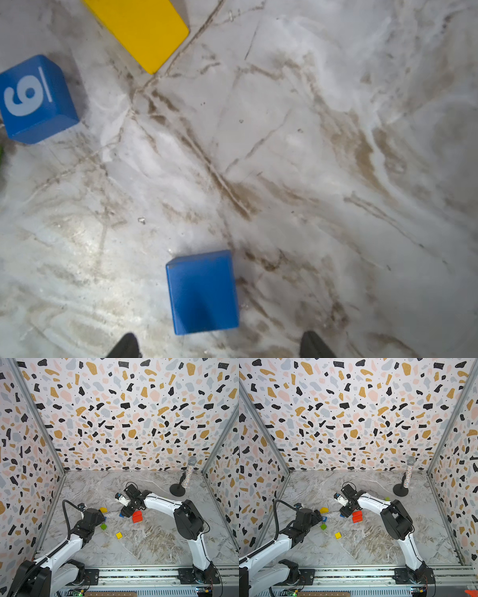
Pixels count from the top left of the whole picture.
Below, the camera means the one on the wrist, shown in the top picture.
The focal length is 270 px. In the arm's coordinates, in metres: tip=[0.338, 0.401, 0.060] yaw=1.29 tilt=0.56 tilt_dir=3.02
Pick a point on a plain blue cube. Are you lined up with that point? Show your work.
Plain blue cube: at (201, 292)
Where the gripper would land: (222, 321)
Offset right in the picture ≈ -0.008 m
Offset up in the picture ≈ 0.011 m
Picture right, in the arm's axes = (cos(yaw), sin(yaw)) = (cos(1.29), sin(1.29)) = (0.277, 0.961)
Picture up, in the arm's axes = (-sin(yaw), cos(yaw)) = (-0.961, 0.277)
Move = offset right * picture right + offset up * picture up = -0.008 * (0.277, 0.961) + 0.011 * (-0.961, 0.277) = (-0.013, -0.005) m
New position = tip + move = (0.338, 0.401) + (-0.013, -0.005) = (0.325, 0.396) m
Distance to move = sqrt((-0.013)^2 + (-0.005)^2) = 0.014 m
Lined up (within 0.02 m)? 0.014 < 0.02, so yes
